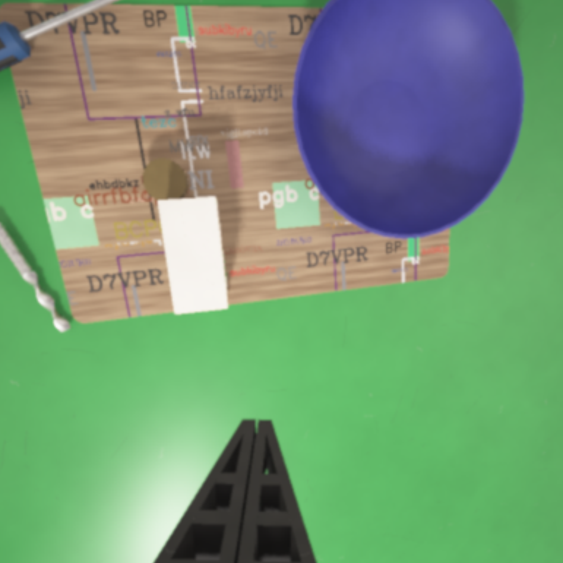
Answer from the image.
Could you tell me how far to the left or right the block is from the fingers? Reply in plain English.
Around 5.6 cm left.

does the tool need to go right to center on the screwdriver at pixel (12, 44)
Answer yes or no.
No.

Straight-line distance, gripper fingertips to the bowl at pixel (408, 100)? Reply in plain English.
Close to 28.7 cm.

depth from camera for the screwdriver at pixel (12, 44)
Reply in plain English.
Its depth is about 20.5 cm.

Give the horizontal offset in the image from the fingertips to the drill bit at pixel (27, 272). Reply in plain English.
Approximately 18.7 cm left.

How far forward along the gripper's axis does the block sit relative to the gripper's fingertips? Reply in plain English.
12.8 cm ahead.

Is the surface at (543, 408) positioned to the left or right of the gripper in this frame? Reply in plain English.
My answer: right.

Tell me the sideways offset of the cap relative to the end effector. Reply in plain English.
It's 8.1 cm left.

